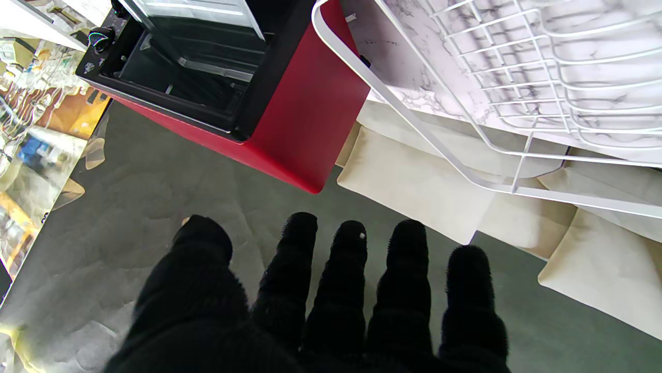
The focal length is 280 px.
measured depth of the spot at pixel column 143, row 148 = 83 cm
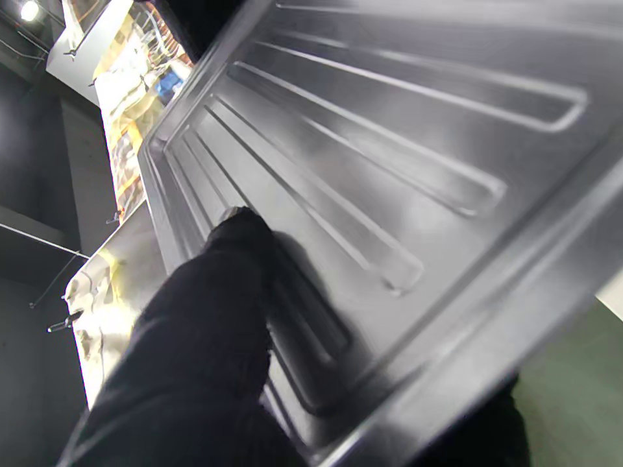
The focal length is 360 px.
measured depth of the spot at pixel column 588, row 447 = 48 cm
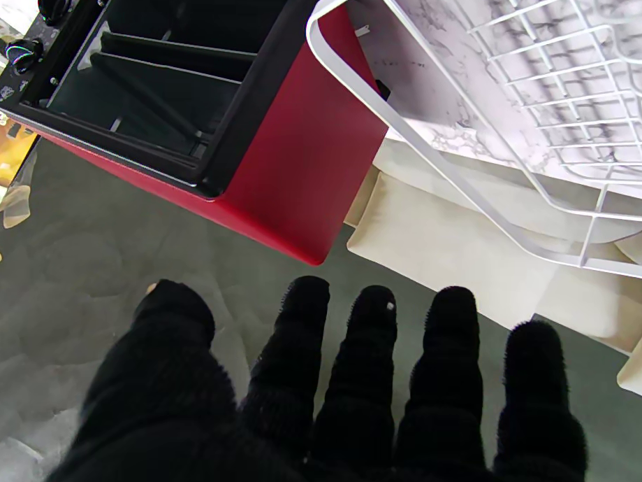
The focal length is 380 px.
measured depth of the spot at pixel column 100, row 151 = 30 cm
